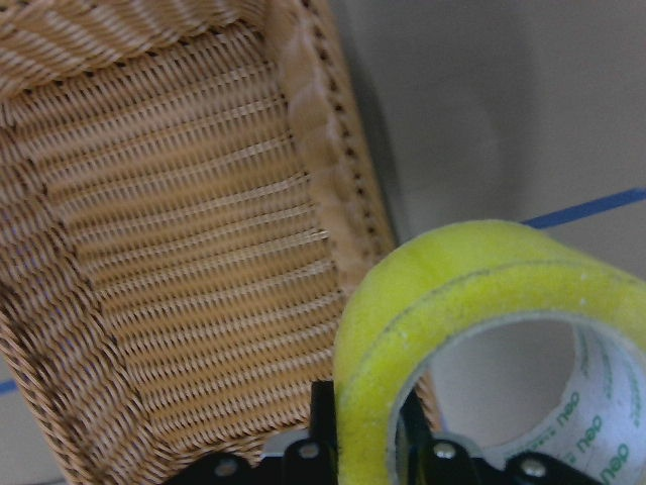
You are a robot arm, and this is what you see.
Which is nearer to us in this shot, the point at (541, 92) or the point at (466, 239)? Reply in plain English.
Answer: The nearer one is the point at (466, 239).
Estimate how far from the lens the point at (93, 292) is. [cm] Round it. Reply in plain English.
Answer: 33 cm, roughly.
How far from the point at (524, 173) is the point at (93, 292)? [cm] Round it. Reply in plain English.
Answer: Roughly 31 cm in a straight line.
